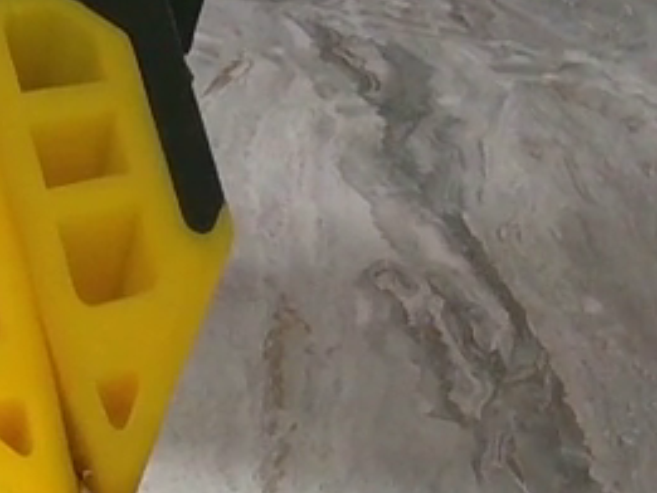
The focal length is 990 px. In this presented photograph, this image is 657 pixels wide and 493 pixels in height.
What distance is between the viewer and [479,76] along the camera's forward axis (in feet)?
2.18

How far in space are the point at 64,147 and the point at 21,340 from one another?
0.02m

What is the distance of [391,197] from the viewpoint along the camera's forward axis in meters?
0.56

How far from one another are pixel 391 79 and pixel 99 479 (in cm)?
57.2

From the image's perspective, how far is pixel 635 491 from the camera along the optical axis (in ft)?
1.45

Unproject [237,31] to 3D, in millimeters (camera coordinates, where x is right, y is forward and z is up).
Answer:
(-62, 673, 144)

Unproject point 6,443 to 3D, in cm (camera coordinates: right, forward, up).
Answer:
(-3.3, 9.8, -2.1)

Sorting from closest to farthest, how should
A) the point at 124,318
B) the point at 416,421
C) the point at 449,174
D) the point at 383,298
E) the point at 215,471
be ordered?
the point at 124,318, the point at 215,471, the point at 416,421, the point at 383,298, the point at 449,174

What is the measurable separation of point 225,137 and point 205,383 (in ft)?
0.62

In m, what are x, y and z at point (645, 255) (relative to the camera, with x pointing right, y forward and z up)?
(0.163, 0.556, -0.006)

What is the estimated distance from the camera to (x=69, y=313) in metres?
0.10

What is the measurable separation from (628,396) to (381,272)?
0.13 metres

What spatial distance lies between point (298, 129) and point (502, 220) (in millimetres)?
130

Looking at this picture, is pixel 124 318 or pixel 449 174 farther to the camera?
pixel 449 174

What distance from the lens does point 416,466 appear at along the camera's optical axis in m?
0.43

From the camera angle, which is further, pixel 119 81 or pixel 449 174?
pixel 449 174

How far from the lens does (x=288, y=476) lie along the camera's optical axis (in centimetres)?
42.0

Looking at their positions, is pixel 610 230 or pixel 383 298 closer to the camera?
pixel 383 298

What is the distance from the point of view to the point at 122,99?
0.366ft

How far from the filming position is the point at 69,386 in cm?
9.9

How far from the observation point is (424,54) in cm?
67.6

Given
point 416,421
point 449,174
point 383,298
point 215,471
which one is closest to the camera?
point 215,471

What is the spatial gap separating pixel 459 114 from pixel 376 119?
52 mm
